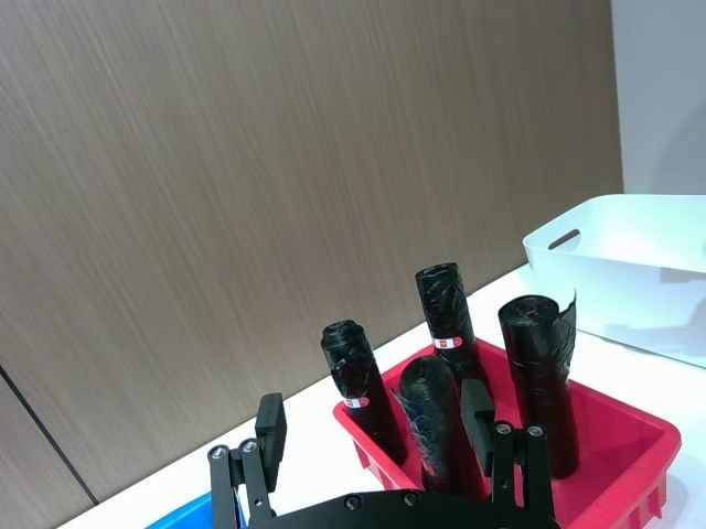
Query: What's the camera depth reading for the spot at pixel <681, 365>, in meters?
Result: 0.448m
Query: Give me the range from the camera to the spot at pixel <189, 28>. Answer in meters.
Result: 0.476m
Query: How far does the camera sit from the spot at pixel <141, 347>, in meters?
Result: 0.510m
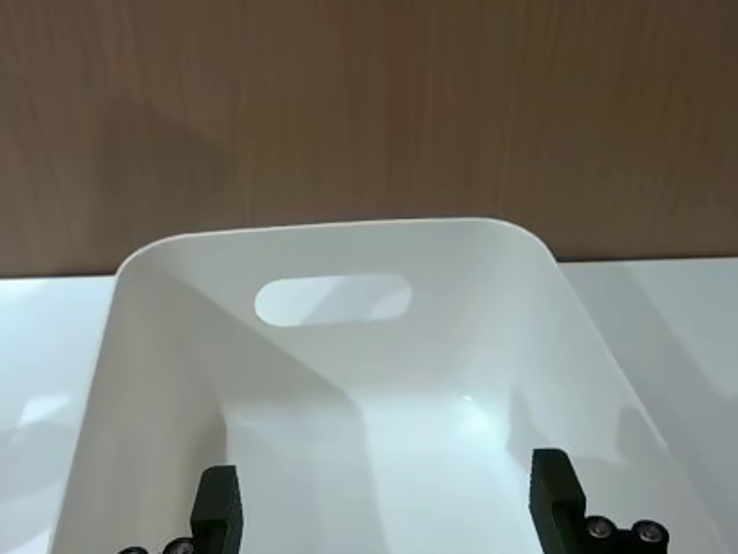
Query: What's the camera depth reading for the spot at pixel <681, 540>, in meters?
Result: 0.193m
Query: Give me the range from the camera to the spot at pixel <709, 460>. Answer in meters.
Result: 0.378m
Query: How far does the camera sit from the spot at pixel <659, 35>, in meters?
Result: 0.412m
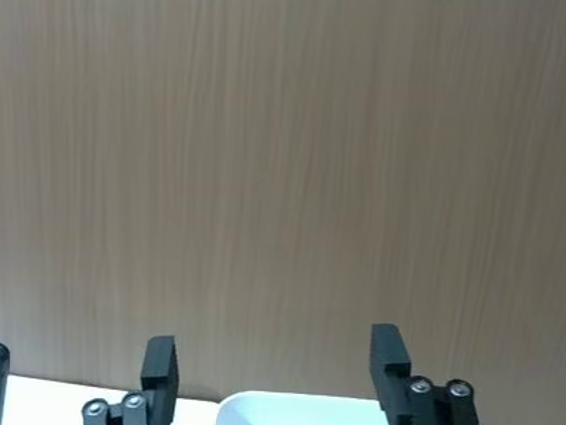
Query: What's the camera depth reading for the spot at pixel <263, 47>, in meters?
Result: 0.463m
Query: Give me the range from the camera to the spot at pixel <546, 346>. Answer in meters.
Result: 0.544m
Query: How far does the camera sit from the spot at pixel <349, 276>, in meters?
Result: 0.533m
